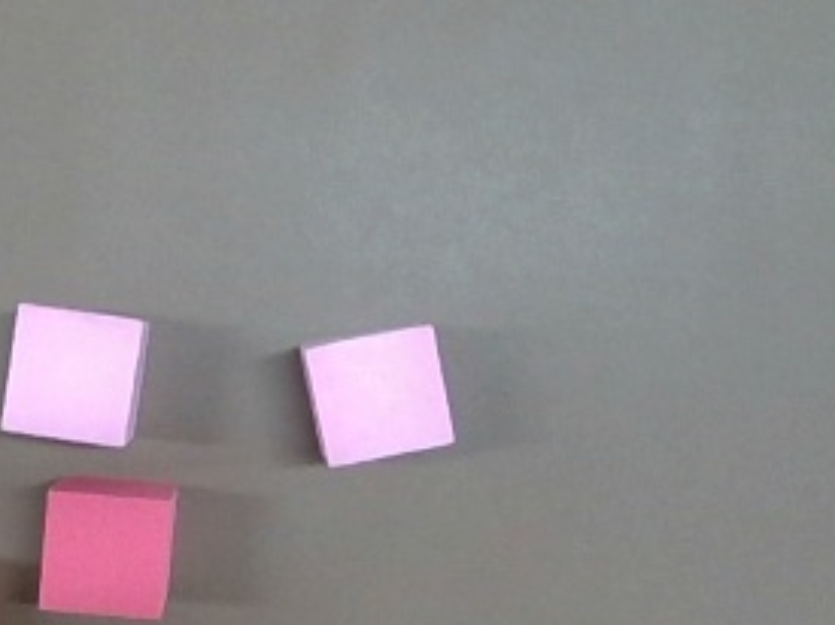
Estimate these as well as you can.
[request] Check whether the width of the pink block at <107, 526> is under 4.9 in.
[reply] Yep.
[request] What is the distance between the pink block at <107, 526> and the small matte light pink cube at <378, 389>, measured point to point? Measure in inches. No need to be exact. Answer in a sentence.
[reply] My estimate is 6 in.
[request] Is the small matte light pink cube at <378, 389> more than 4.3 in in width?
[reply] Nope.
